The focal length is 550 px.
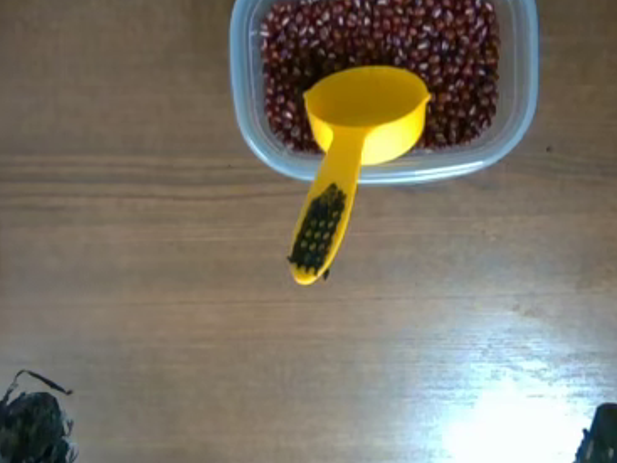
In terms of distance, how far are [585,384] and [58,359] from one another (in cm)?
37.7

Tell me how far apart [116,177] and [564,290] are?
1.035 feet

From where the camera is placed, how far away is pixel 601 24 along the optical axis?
13.52 inches

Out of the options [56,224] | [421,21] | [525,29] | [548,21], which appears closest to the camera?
[525,29]

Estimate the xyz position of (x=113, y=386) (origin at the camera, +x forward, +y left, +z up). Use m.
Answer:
(0.394, 0.138, -0.110)

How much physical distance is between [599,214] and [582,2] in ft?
0.458

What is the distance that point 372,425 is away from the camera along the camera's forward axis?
39.4cm

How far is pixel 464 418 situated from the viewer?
15.41 inches

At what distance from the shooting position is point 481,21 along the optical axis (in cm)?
30.2

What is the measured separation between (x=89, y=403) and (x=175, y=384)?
6.4 cm

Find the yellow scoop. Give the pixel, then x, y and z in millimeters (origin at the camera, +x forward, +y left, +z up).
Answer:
(360, 115), at (275, -27, 59)

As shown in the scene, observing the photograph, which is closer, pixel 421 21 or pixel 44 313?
pixel 421 21

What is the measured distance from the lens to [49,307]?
385 mm

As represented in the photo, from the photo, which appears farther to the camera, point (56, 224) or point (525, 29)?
point (56, 224)

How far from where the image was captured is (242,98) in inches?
11.33

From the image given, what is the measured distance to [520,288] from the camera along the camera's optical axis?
1.227 feet

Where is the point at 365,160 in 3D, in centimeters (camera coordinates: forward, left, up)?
(27.0, -2.9, 3.5)

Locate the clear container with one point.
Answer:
[522, 41]

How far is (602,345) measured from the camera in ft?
1.245
